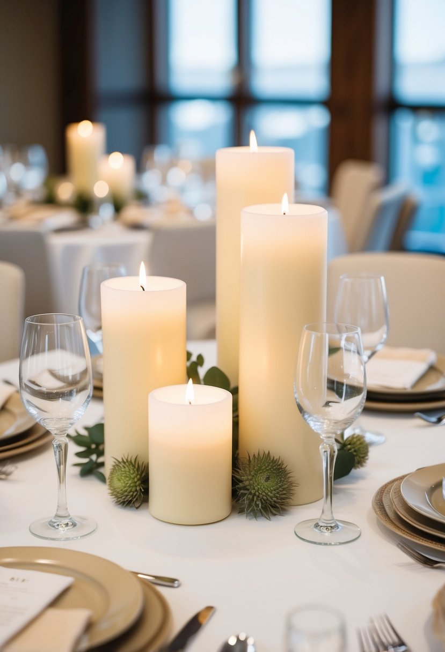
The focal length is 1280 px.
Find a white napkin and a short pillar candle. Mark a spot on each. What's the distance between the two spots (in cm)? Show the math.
White napkin: pixel (399, 367), depth ≈ 157.3 cm
Short pillar candle: pixel (190, 453), depth ≈ 115.6 cm
Difference across the image ≈ 25.5 cm
Depth difference = 157.3 − 115.6 = 41.7 cm
Total distance = √(difference across the image² + depth difference²) = √(25.5² + 41.7²) = 48.9 cm
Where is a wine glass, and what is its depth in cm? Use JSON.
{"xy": [56, 401], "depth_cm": 114.2}
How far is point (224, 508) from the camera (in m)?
1.181
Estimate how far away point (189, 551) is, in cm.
112.4
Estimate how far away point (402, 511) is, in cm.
115.8
